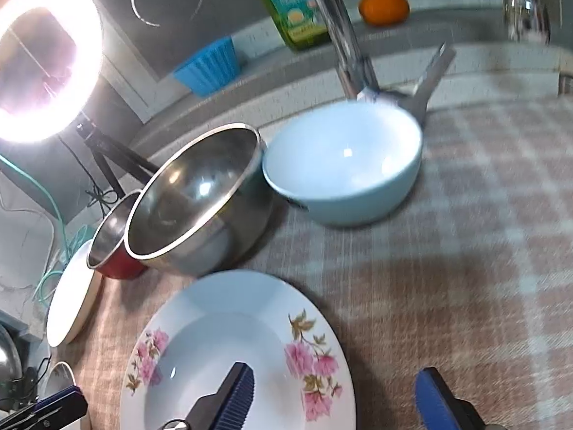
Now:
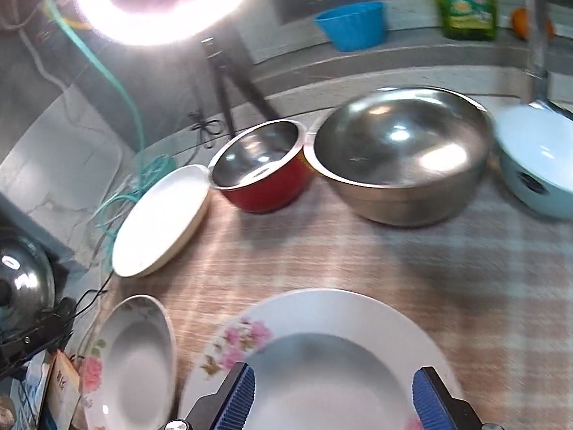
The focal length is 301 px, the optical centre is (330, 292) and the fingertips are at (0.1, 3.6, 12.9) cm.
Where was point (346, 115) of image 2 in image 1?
[153, 188]
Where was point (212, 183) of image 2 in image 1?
[88, 262]
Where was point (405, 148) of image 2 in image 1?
[212, 196]
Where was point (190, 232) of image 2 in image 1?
[90, 303]
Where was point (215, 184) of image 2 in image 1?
[89, 264]
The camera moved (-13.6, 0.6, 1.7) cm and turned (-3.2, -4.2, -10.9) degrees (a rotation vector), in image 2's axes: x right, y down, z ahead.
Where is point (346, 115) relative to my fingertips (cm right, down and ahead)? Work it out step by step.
In image 1: (153, 188)
Lens distortion: too large to triangulate
Depth ≈ 23.7 cm
Right of the camera ≈ 1.4 cm
Down from the camera ≈ -16.0 cm
From the fingertips = (right, down, depth) − fingertips = (1.4, -16.0, 23.7) − (0.1, 3.6, 12.9) = (1.3, -19.6, 10.8) cm
Between the fingers? no
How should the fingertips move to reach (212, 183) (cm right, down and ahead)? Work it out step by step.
In image 1: (88, 262)
Lens distortion: too large to triangulate
Depth ≈ 26.7 cm
Right of the camera ≈ -11.7 cm
Down from the camera ≈ -10.8 cm
From the fingertips = (right, down, depth) − fingertips = (-11.7, -10.8, 26.7) − (0.1, 3.6, 12.9) = (-11.8, -14.4, 13.8) cm
Between the fingers? no
